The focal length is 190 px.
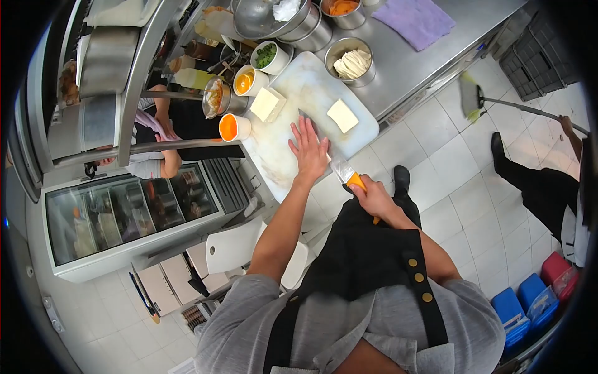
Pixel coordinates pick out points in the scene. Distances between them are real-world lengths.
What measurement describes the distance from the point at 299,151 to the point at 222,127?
0.985 ft

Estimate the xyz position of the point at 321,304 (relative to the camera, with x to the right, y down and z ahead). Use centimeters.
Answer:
(2.8, 16.5, 22.1)

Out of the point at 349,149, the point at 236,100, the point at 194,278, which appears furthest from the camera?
the point at 194,278

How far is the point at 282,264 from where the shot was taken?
38.0 centimetres

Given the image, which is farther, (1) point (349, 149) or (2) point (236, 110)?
(2) point (236, 110)

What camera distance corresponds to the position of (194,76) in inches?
21.08

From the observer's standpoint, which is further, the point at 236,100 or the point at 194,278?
the point at 194,278

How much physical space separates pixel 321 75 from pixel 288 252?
0.464m

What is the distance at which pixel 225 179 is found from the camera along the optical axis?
1.564 m

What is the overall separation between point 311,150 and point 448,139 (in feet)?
3.551

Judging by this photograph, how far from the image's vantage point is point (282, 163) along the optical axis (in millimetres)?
600

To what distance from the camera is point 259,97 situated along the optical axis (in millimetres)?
538

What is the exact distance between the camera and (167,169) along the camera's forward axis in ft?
2.556

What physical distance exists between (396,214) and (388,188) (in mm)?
909

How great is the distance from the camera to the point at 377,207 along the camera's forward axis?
41.2 cm

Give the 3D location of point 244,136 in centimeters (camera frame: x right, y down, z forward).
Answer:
(-19.9, -16.0, 65.1)

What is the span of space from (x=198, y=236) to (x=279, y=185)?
1.530 m

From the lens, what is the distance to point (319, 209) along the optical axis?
5.182 feet

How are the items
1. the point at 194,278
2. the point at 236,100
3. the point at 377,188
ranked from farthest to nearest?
the point at 194,278
the point at 236,100
the point at 377,188

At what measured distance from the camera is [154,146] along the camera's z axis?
0.601 m

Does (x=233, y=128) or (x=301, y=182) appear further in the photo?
(x=233, y=128)

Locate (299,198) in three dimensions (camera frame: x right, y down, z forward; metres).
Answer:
(-0.001, 0.038, 0.455)

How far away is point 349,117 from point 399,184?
0.835 m
